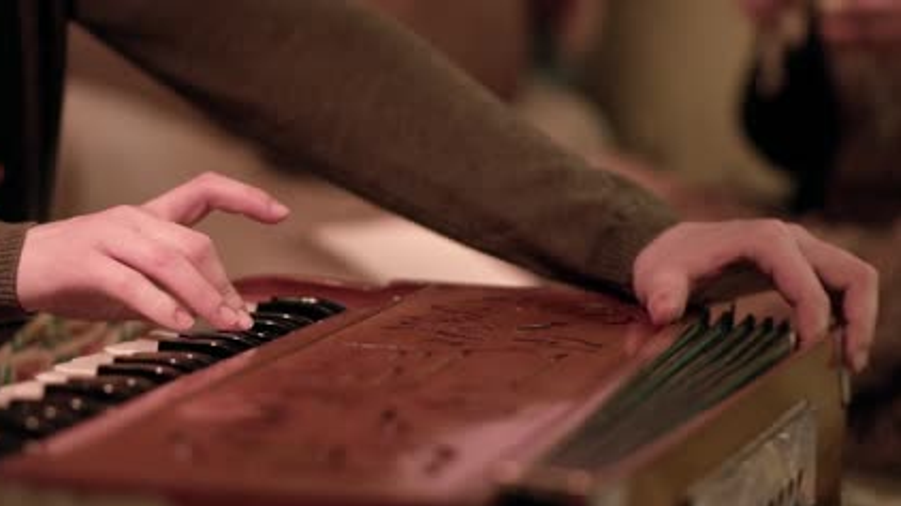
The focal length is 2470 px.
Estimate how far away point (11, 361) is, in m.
1.927
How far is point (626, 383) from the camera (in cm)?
149.6
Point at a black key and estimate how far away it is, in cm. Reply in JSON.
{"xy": [105, 387], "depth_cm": 146.0}
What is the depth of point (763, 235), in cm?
173.4
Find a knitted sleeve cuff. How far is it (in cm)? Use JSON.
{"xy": [628, 238], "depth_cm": 183.1}
